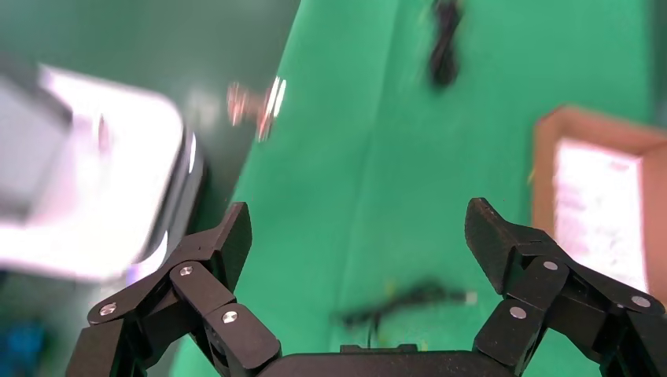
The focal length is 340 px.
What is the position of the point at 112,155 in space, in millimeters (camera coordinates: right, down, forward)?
(-286, -48, 436)

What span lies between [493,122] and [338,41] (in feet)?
0.878

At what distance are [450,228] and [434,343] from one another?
15.5 centimetres

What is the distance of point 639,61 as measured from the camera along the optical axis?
0.597 meters

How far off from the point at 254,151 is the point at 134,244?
0.187m

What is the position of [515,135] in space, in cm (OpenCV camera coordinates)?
(27.6, -8.8, 52.4)

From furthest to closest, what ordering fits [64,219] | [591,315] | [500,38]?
[500,38] > [64,219] > [591,315]

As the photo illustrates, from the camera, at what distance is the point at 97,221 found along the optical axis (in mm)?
412

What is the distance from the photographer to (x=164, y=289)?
0.326 ft

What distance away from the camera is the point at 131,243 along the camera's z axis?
0.410m

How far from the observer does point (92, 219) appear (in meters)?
0.412

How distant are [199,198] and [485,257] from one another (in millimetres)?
401

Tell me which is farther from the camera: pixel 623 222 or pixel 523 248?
pixel 623 222

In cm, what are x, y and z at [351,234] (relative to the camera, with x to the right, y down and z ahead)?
(2.2, 5.7, 46.5)

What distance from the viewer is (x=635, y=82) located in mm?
581

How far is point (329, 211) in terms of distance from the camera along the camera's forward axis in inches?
18.40

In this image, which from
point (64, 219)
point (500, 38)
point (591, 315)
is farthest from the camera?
point (500, 38)

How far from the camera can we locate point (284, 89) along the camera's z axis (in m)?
0.490

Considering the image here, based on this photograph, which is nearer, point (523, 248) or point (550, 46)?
point (523, 248)

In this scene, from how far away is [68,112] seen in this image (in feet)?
1.433

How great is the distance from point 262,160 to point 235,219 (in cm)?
34.6

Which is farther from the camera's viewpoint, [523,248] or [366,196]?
[366,196]

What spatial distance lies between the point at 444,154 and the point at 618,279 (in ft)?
0.953
